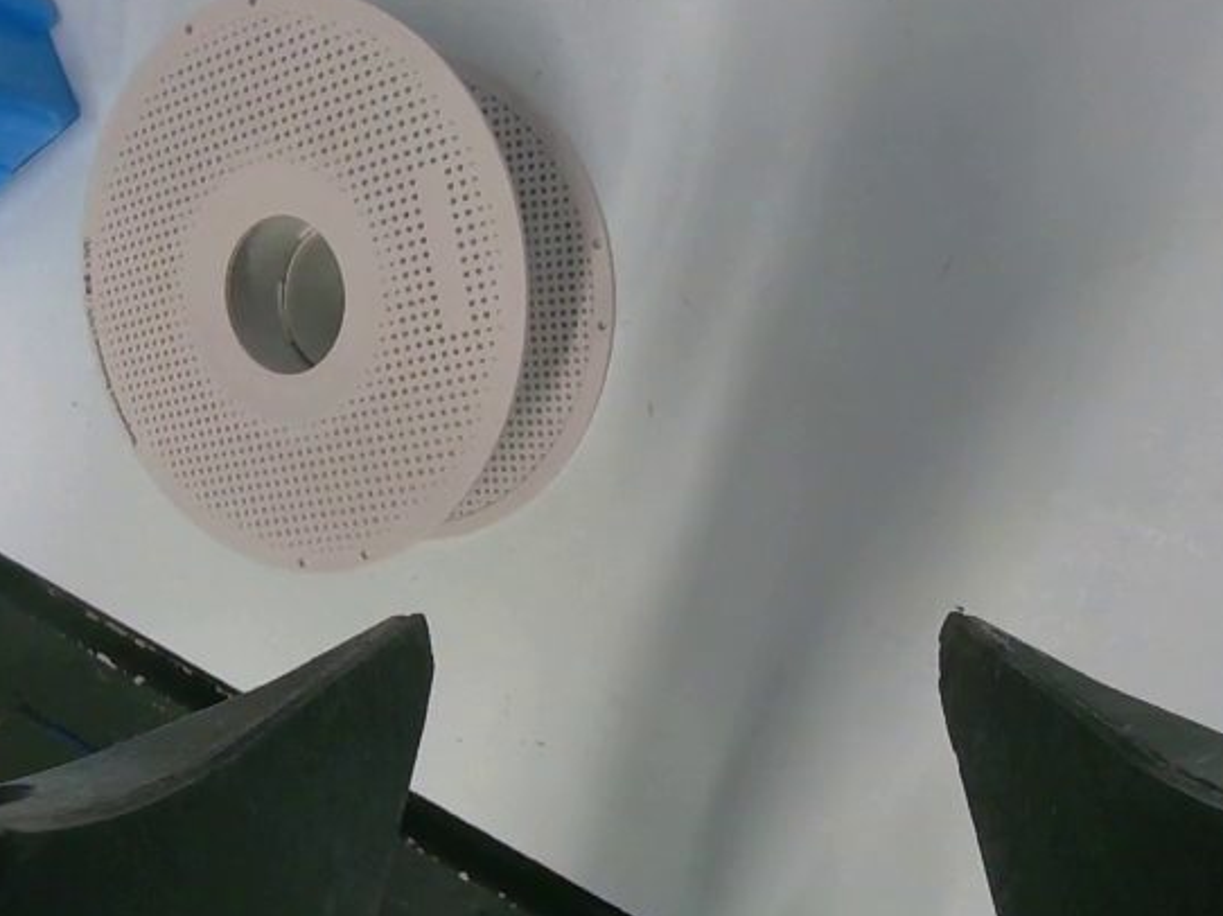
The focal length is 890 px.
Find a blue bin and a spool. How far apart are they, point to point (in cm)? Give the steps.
Blue bin: pixel (14, 95), depth ≈ 37.7 cm
Spool: pixel (350, 267), depth ≈ 29.7 cm
Offset across the image ≈ 20.2 cm
Depth offset = 37.7 - 29.7 = 8.0 cm
Distance = √(offset across the image² + depth offset²) = √(20.2² + 8.0²) = 21.7 cm
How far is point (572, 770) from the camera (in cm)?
37.9
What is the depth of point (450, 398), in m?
0.291
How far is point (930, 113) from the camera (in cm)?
28.5
